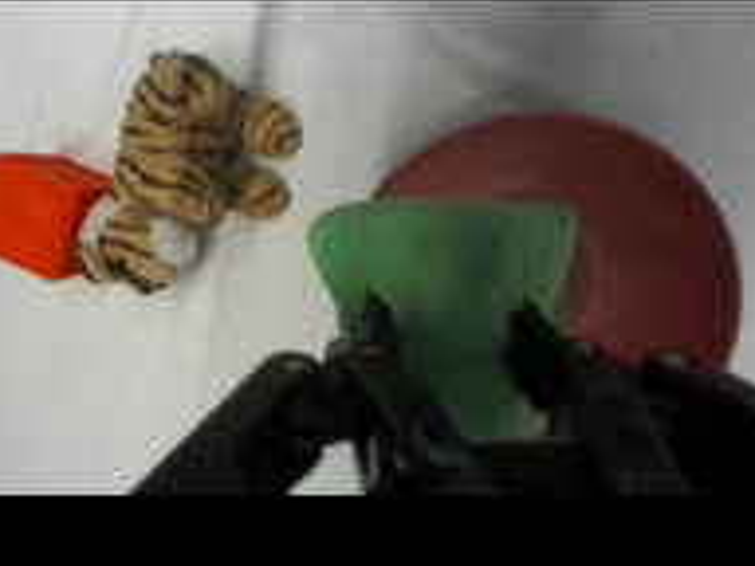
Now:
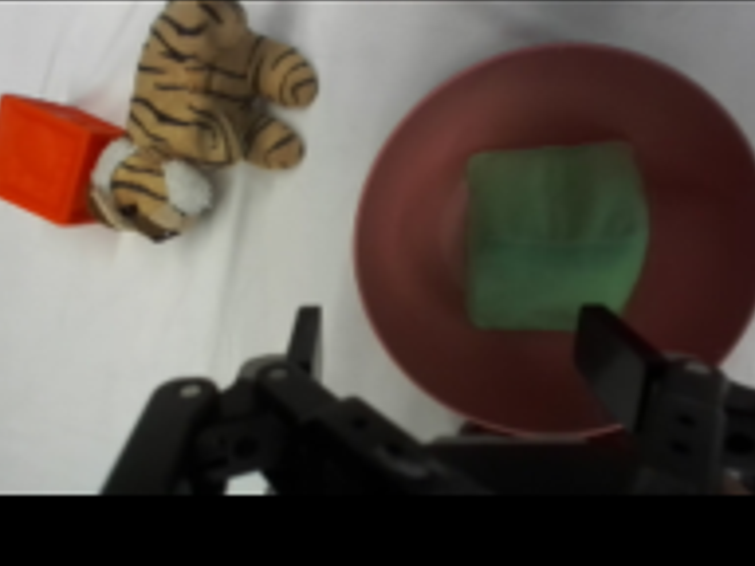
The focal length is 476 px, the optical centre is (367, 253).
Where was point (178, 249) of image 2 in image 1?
[166, 300]
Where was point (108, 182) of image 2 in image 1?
[95, 241]
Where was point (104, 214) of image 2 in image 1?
[92, 271]
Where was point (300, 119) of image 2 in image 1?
[285, 169]
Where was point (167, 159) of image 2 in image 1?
[153, 215]
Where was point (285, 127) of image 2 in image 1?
[269, 178]
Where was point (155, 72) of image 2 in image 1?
[139, 134]
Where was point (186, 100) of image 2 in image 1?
[170, 162]
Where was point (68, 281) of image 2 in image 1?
[59, 326]
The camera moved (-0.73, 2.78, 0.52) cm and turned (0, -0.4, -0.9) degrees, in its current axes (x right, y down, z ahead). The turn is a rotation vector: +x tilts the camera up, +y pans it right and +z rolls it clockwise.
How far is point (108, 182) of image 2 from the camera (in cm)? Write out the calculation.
In image 1: (95, 241)
Lens distortion: small
Corrected for the turn = (95, 241) rotated by (0, 0.4, 0.9) degrees = (100, 237)
Shift in y = 237 - 182 = 55 px
Pixels from centre = 237 - 253 = -16 px
Depth = (focal length * move down - pixels from centre * move ahead) / shift = (476 * 2.78 - (-16) * 0.52) / 55 = (1323.28 - (-8.32)) / 55 = 1331.6 / 55 = 24.2 cm
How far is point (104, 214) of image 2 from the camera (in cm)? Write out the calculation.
In image 1: (92, 271)
Lens distortion: small
Corrected for the turn = (92, 271) rotated by (0, 0.4, 0.9) degrees = (96, 267)
Shift in y = 267 - 214 = 53 px
Pixels from centre = 267 - 253 = 14 px
Depth = (focal length * move down - pixels from centre * move ahead) / shift = (476 * 2.78 - 14 * 0.52) / 53 = (1323.28 - 7.28) / 53 = 1316 / 53 = 24.8 cm
